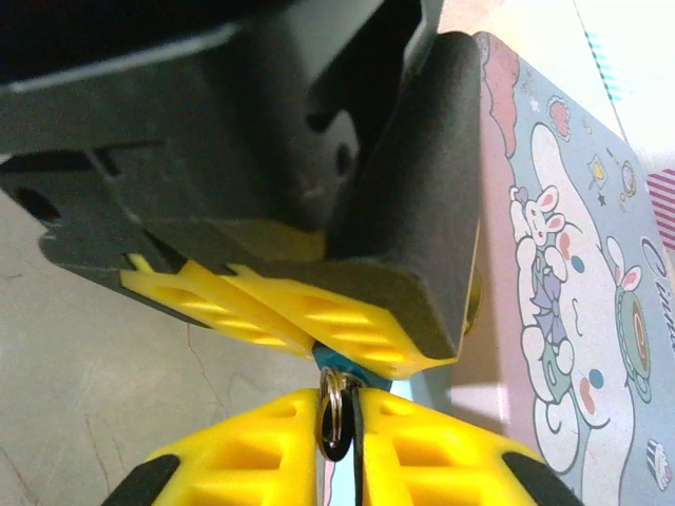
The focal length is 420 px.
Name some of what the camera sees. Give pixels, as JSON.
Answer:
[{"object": "key ring", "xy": [332, 416]}]

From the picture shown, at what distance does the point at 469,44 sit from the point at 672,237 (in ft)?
1.685

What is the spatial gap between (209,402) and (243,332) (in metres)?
0.055

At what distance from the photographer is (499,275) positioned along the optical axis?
0.103 metres

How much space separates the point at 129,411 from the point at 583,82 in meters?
0.465

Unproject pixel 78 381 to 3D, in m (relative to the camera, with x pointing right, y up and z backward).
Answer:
(-0.067, -0.033, -0.108)

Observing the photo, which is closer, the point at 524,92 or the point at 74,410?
the point at 74,410

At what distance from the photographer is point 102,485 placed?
4.17 inches

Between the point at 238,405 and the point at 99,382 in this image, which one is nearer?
the point at 99,382

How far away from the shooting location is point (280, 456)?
0.219 feet

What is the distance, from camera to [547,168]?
132 mm

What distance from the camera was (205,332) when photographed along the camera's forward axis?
130 millimetres

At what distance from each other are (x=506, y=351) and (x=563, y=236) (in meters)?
0.052

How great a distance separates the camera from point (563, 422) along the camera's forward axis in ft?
0.348

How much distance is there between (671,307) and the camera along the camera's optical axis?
16.9 cm

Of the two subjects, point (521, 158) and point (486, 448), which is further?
point (521, 158)

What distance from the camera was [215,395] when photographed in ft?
0.420

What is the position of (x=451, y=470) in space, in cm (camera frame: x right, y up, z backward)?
(1.7, -3.1, -6.0)
